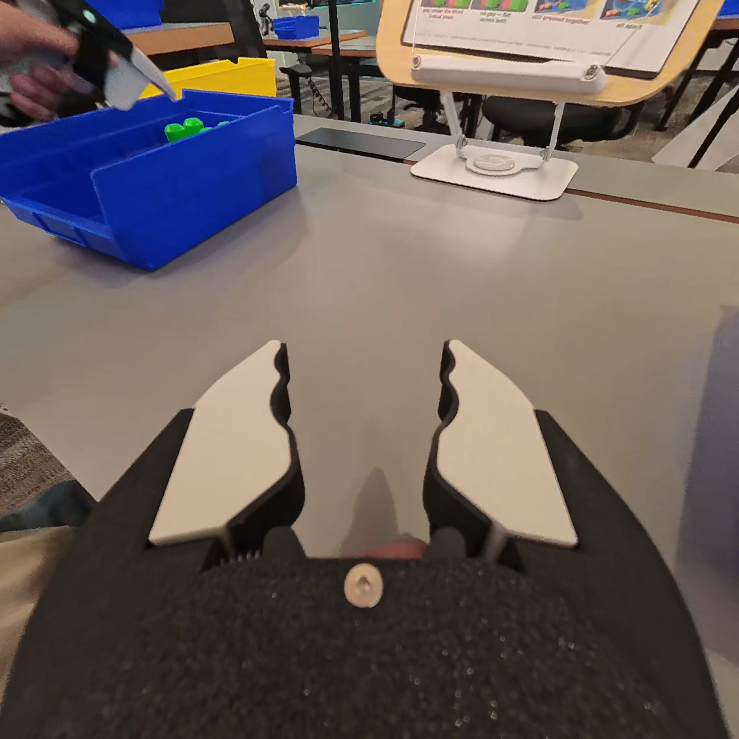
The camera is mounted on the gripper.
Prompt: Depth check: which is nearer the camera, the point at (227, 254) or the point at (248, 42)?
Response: It looks like the point at (227, 254) is nearer.

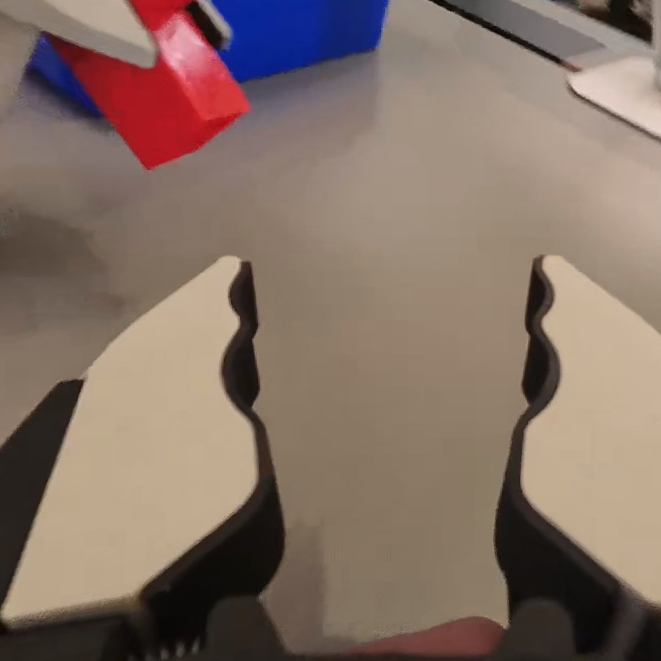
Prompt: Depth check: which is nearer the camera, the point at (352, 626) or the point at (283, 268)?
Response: It looks like the point at (352, 626) is nearer.

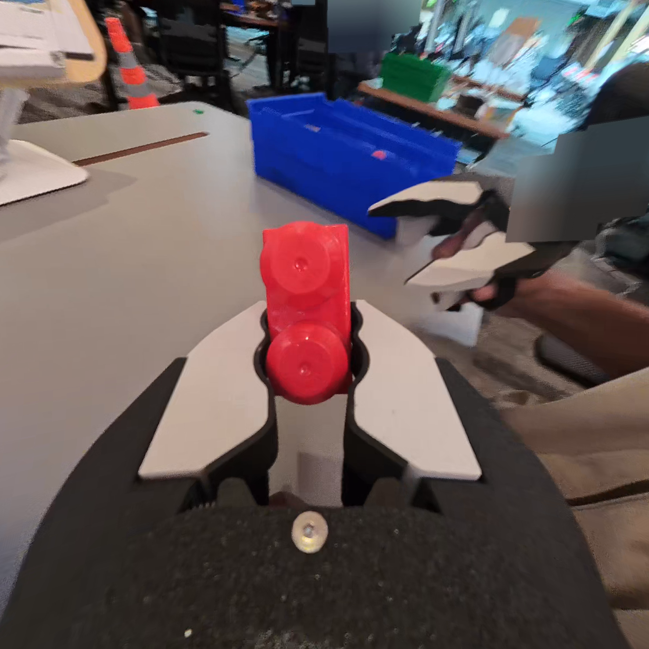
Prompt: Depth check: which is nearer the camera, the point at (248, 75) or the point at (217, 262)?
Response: It looks like the point at (217, 262) is nearer.

